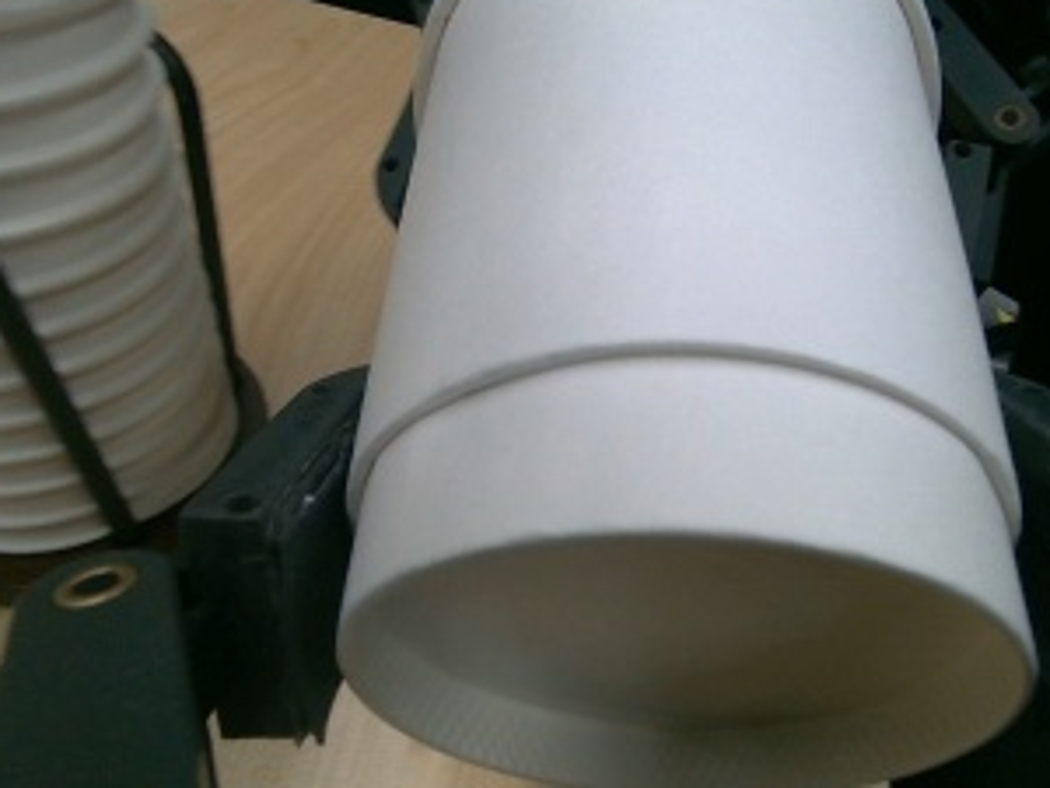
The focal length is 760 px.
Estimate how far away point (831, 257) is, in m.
0.063
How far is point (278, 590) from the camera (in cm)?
6.6
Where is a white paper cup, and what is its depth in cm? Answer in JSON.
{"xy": [729, 239], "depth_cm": 6.1}
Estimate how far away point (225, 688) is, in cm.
6.9
